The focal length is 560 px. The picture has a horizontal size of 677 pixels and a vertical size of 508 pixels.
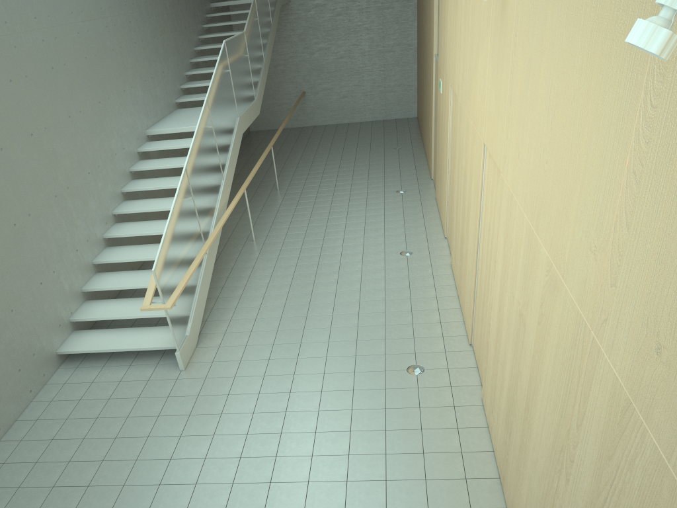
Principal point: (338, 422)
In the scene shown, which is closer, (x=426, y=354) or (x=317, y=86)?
(x=426, y=354)

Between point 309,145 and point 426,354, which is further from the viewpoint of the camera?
point 309,145

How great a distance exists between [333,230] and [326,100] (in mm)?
8326

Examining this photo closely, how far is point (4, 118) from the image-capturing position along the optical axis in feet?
18.8

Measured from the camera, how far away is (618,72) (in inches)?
77.7

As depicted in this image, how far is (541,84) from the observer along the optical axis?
9.73ft

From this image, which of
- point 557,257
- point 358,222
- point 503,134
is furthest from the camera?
point 358,222

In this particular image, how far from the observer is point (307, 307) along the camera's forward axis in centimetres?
715

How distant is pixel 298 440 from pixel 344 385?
922 mm

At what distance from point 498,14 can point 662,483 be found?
387 cm

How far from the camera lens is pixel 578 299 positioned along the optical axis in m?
2.48

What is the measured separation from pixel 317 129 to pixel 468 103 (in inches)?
433

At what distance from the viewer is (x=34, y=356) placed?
20.0 feet

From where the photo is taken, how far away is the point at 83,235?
7.14 meters

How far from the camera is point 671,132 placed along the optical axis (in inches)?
63.7

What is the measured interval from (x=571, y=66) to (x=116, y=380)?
17.1ft

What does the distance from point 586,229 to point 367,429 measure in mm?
3036

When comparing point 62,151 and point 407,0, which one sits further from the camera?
point 407,0

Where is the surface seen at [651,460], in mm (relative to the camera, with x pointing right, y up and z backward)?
(1008, -124, -1808)

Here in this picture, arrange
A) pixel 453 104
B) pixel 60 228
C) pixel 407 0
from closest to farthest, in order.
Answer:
pixel 60 228 → pixel 453 104 → pixel 407 0

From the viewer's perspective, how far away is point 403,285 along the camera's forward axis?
7404mm

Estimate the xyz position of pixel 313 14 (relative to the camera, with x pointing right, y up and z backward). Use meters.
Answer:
(-0.64, 10.27, -14.14)

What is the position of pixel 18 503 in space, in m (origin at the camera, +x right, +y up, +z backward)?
(-2.73, -0.70, -4.79)
